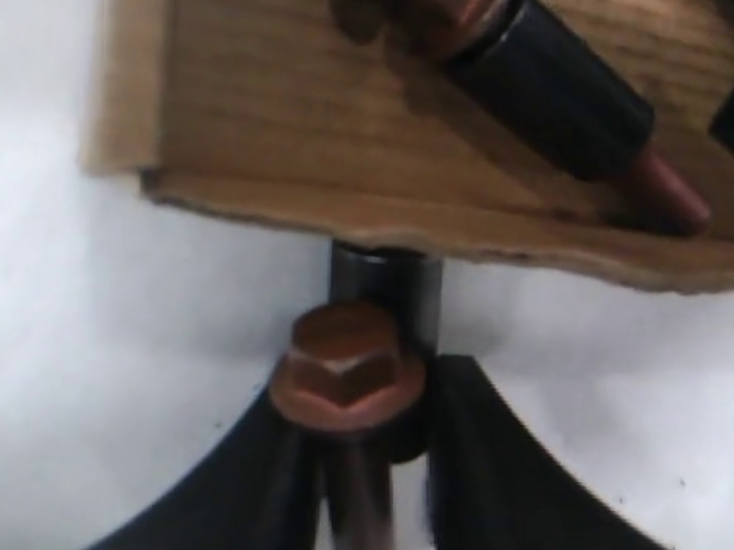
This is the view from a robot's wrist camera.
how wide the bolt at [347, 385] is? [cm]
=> ~2 centimeters
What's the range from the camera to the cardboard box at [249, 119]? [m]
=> ~0.11 meters
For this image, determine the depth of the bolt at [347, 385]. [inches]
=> ~4 inches
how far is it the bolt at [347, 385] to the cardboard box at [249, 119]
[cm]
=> ~4 centimeters
